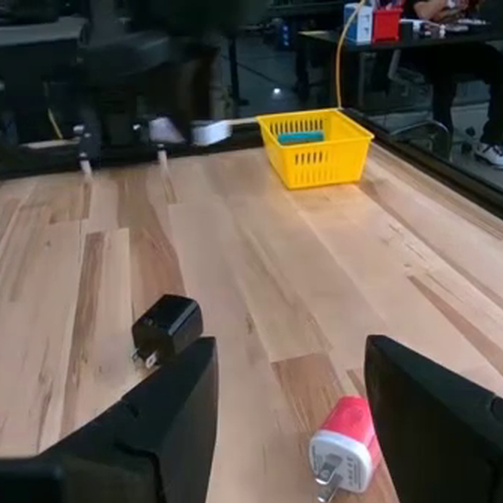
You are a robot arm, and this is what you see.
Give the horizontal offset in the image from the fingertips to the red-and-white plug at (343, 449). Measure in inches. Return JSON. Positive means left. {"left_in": -1.2}
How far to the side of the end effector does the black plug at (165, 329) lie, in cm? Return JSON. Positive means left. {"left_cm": 6.6}
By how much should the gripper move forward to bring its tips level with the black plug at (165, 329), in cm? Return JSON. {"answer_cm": 18.0}
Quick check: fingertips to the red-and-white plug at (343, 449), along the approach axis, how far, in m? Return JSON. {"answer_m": 0.082}
